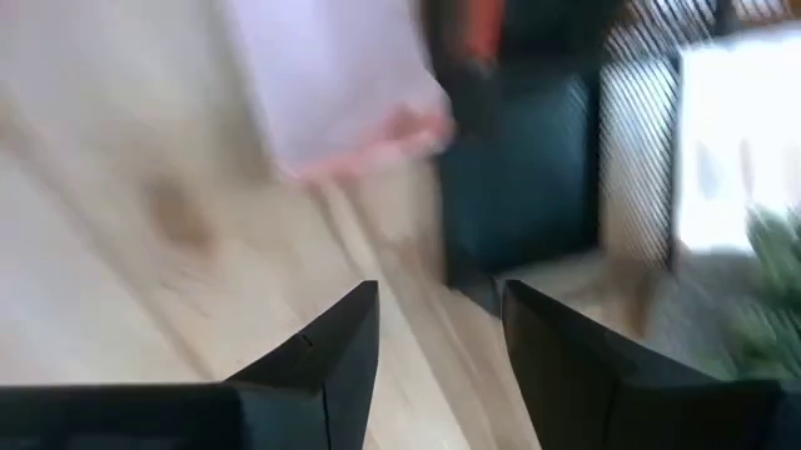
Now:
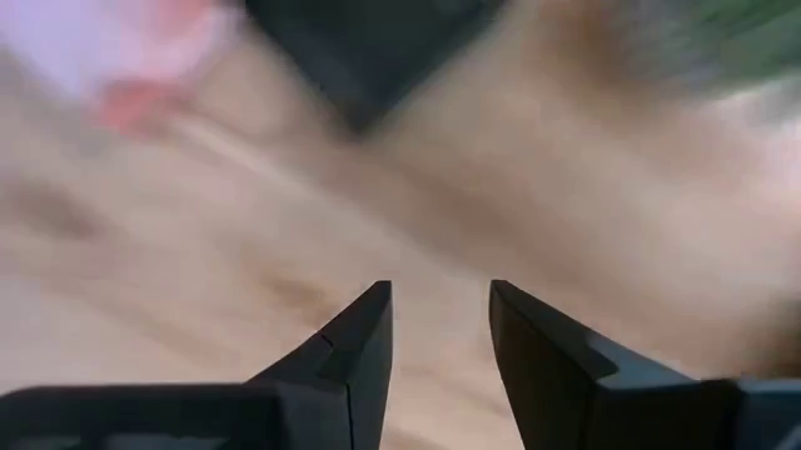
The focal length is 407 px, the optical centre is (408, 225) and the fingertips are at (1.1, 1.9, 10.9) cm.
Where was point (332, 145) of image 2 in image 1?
[429, 279]
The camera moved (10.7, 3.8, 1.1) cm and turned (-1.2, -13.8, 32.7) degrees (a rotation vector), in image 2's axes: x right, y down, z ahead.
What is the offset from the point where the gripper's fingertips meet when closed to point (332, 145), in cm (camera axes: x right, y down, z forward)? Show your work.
Same point in image 1: (429, 279)
Lens distortion: small
Corrected for the turn = (429, 279) rotated by (1.2, 13.8, -32.7) degrees = (550, 224)
Shift in x = 550 - 332 = 218 px
Pixels from centre = 550 - 408 = 142 px
Depth = (focal length * move right - pixels from centre * move ahead) / shift = (407 * 10.7 - 142 * 1.1) / 218 = (4354.9 - 156.2) / 218 = 4198.7 / 218 = 19.3 cm
Right of the camera = (x - centre x) * depth / focal length = (332 - 408) * 19.3 / 407 = -3.6 cm
Down from the camera = (y - centre y) * depth / focal length = (145 - 225) * 19.3 / 407 = -3.8 cm
From the fingertips = (right, down, depth) - fingertips = (-3.6, -3.8, 19.3) - (1.1, 1.9, 10.9) = (-4.7, -5.7, 8.4) cm
Would closing now pinch that exact spot? no
